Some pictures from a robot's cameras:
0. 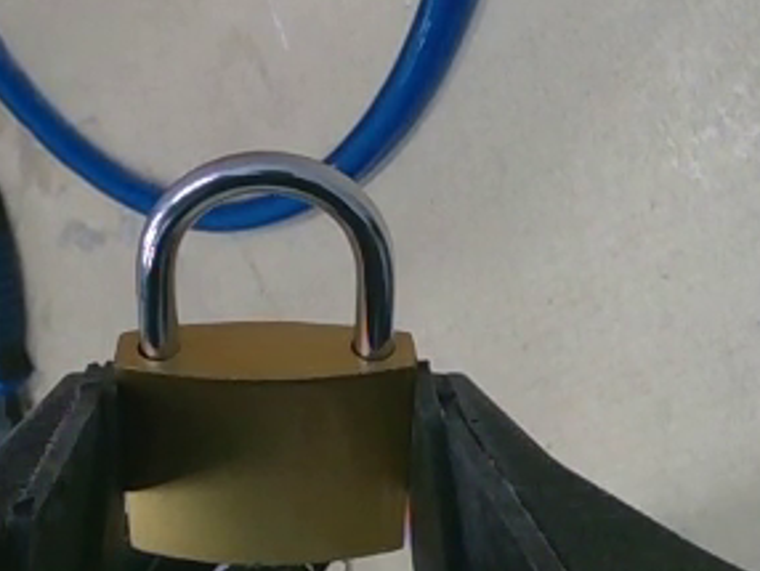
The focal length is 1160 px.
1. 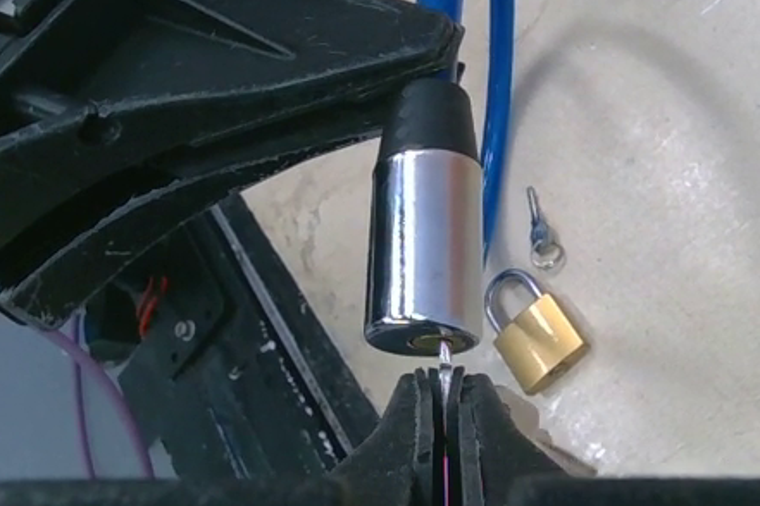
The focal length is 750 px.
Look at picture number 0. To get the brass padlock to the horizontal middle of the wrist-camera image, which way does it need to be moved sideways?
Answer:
right
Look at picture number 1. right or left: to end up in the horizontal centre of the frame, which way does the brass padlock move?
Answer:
left
